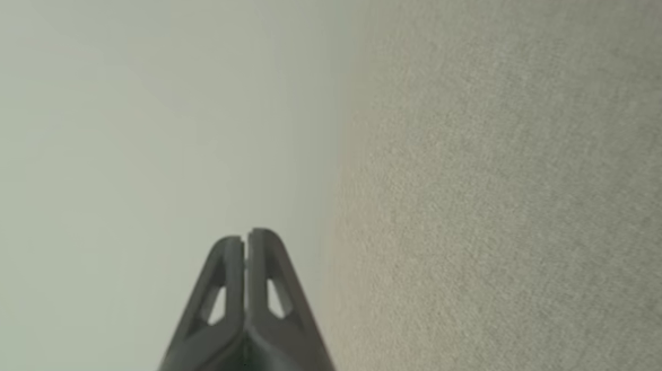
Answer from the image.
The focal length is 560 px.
Prompt: Can you tell how far the point at (646,74) is from the camera?
(A) 9.6 centimetres (B) 17.3 centimetres
Response: (B) 17.3 centimetres

Prompt: Please report the distance between the lens and the point at (121,90).
(A) 78.1 centimetres (B) 124.1 centimetres (C) 197.1 centimetres
Response: (A) 78.1 centimetres

Prompt: Which is the far one, the point at (284,52) or the point at (362,347)?
(A) the point at (284,52) (B) the point at (362,347)
Response: (A) the point at (284,52)

Prompt: Camera-to-point at (120,248) range?
(A) 59.5 centimetres (B) 91.1 centimetres
Response: (B) 91.1 centimetres

Prompt: distance from the point at (646,74) to the point at (362,347)?
(A) 55.9 centimetres (B) 28.6 centimetres (C) 213.4 centimetres (D) 109.2 centimetres
Response: (B) 28.6 centimetres

Prompt: camera to the point at (121,281) distance pls
(A) 94.6 centimetres (B) 176.9 centimetres (C) 618.6 centimetres (D) 330.8 centimetres
Response: (A) 94.6 centimetres

Prompt: Work out how far the point at (97,151) is from the camera's viewpoint.
(A) 150.7 centimetres (B) 81.8 centimetres
Response: (B) 81.8 centimetres

